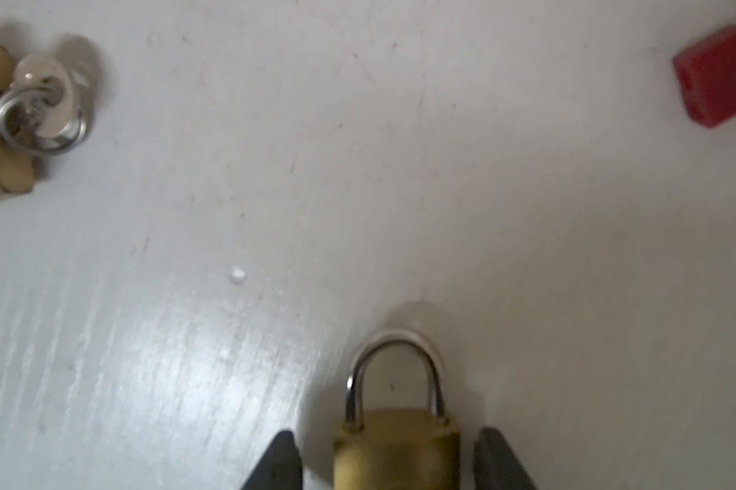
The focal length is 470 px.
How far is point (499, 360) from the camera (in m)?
0.096
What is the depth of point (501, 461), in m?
0.084
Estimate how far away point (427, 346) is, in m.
0.096
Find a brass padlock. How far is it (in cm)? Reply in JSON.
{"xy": [397, 446], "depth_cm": 9.0}
